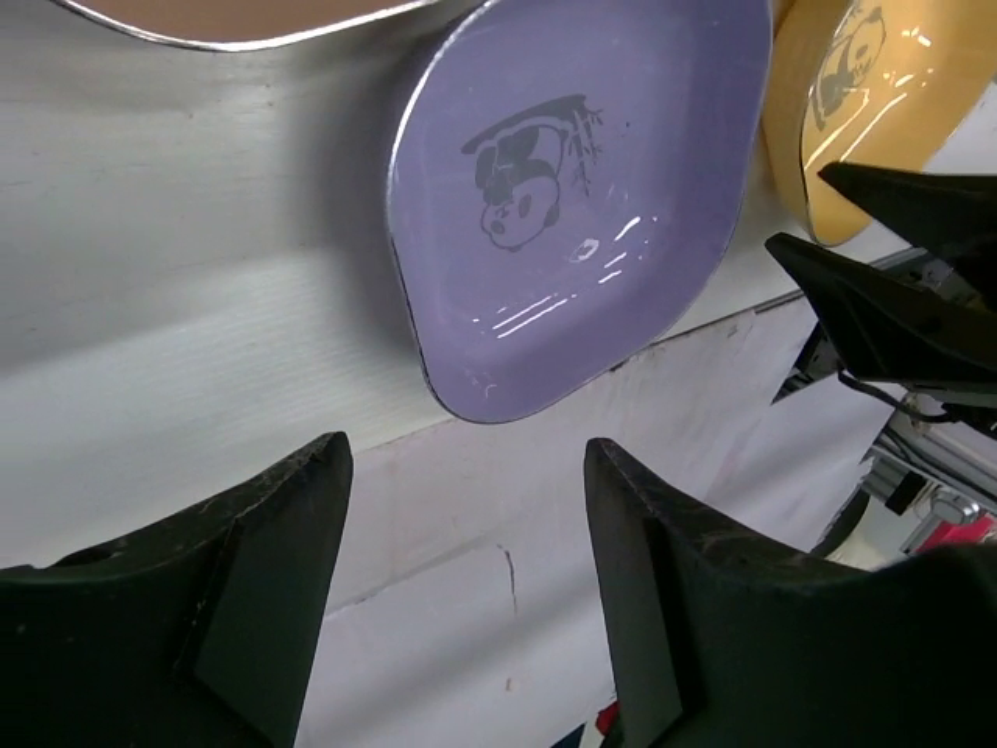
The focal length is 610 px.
Q: Need the left-right offset of the lavender plate @ 577,139 wrt the fingertips. Use cm. No need to be exact. Answer in JSON. Positive means right.
A: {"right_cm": 4}
Q: In the left-right direction, how far is the yellow plate @ 874,81 from the fingers? Use cm. No need to be exact. Answer in JSON. Use signs: + is right.
A: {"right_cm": 20}
Q: Project the fingertip-to-yellow plate @ 874,81 vector onto the approach axis: how long is it? Use cm. No need to be exact. Answer in JSON.
A: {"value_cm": 23}
Q: Teleop check — nudging the hand 18 centimetres forward, would it still be short of the lavender plate @ 577,139? Answer in JSON.
A: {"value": false}
